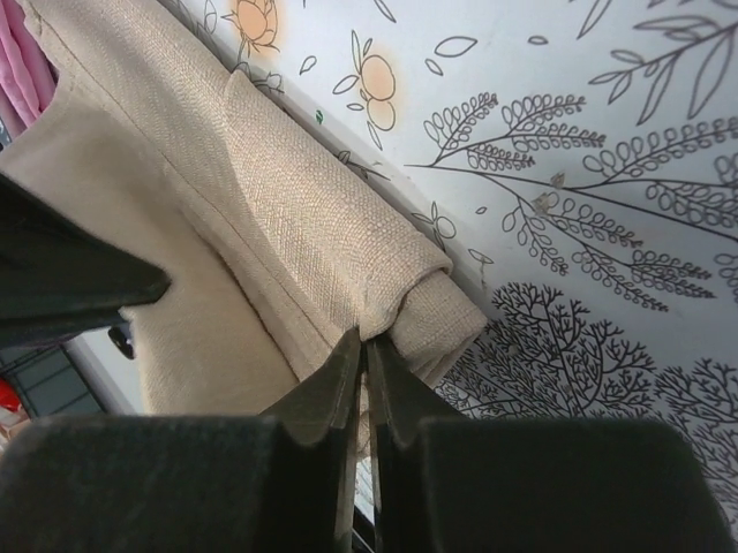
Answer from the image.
How far is the spot at pixel 318,217 from me, looking through this camera?
1. 115 mm 2. 178 mm 3. 276 mm 4. 426 mm
1.

Distance of the spot at pixel 363,146 relative to the spot at pixel 318,217?
21 mm

I'd like the distance from the camera to the spot at pixel 374,345.
1. 57 mm 2. 123 mm
2.

distance camera the spot at pixel 384,182
1. 75 mm 2. 49 mm 3. 115 mm 4. 32 mm
3.

